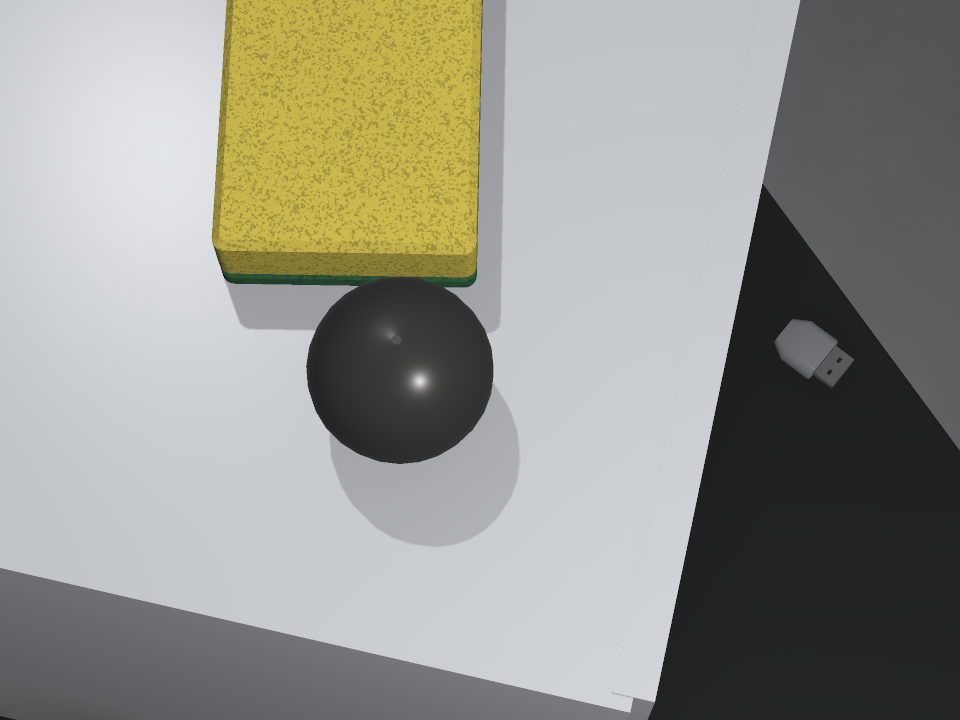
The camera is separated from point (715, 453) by 32.9 inches.
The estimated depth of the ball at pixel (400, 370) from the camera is 18.9 inches.
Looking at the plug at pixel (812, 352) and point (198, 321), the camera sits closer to point (198, 321).
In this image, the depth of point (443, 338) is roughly 19.1 inches.
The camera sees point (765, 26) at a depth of 21.8 inches.
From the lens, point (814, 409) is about 33.1 inches away.
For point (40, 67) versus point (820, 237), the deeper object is point (820, 237).
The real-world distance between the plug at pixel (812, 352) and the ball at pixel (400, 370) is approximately 15.2 inches.
